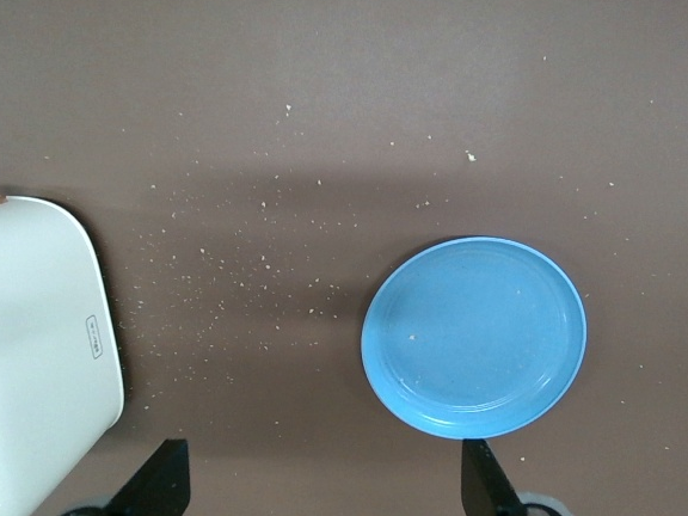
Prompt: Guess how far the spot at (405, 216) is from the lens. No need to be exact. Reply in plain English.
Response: Somewhere near 16 inches.

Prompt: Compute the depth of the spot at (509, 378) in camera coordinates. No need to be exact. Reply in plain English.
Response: The camera is 17 inches from the spot at (509, 378).

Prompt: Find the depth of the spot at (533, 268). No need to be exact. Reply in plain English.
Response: Roughly 15 inches from the viewpoint.

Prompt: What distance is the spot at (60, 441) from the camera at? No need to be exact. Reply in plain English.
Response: I'd say 14 inches.

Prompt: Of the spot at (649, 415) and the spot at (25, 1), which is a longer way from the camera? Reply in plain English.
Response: The spot at (649, 415) is more distant.

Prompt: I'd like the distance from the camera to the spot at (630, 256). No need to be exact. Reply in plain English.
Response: Close to 16 inches.

